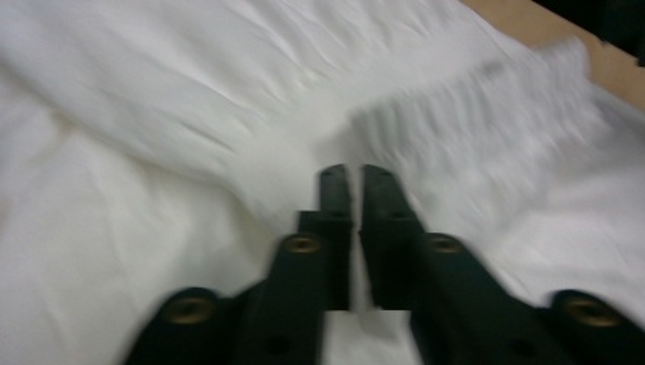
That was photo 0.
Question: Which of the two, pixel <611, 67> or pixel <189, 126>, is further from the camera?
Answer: pixel <611, 67>

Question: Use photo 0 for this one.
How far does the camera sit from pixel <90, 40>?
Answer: 25.2 centimetres

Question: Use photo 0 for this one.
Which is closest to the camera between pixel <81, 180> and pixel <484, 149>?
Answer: pixel <81, 180>

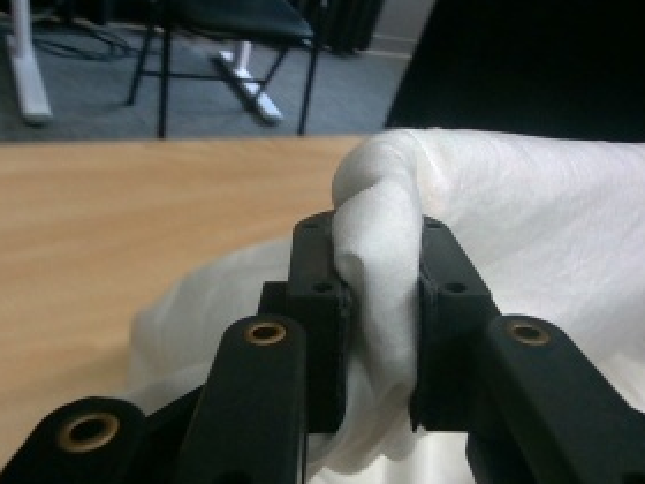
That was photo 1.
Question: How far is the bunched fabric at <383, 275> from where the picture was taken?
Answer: 8.5 centimetres

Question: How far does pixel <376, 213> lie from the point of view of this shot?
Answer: 9.2 centimetres

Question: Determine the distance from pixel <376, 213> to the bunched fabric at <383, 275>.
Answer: 1.3 centimetres

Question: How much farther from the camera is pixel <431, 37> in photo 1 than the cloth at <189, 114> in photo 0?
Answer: 126.7 centimetres

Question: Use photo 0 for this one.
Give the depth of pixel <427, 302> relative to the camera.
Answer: 6.5 centimetres

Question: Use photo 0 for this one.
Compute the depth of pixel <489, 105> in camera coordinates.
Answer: 24.2 centimetres

